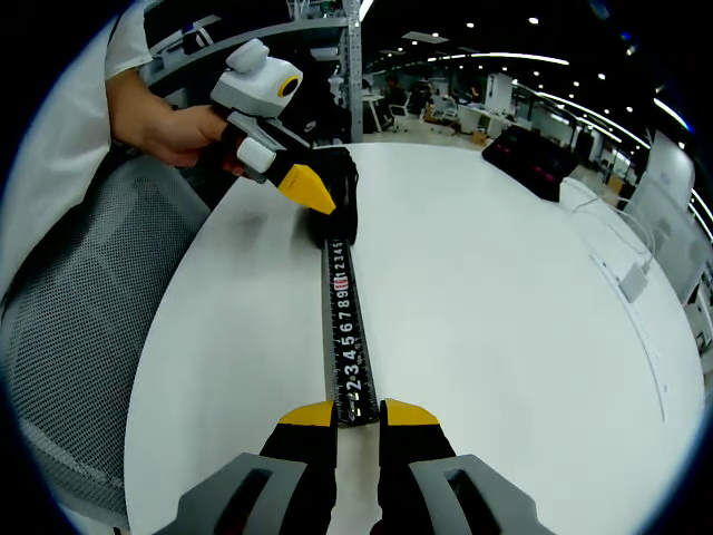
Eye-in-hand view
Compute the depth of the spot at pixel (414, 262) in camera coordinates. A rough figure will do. 22 centimetres
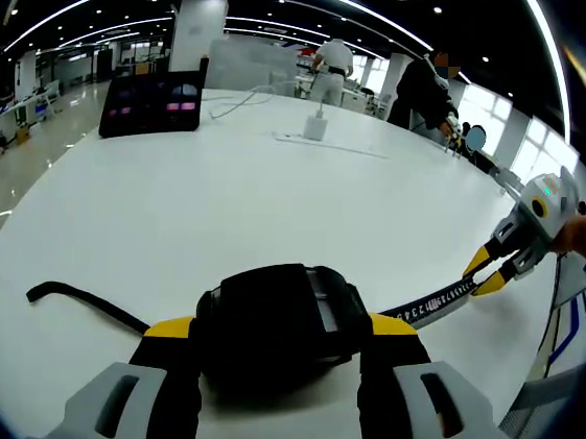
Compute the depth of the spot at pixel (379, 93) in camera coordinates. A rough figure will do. 483 centimetres
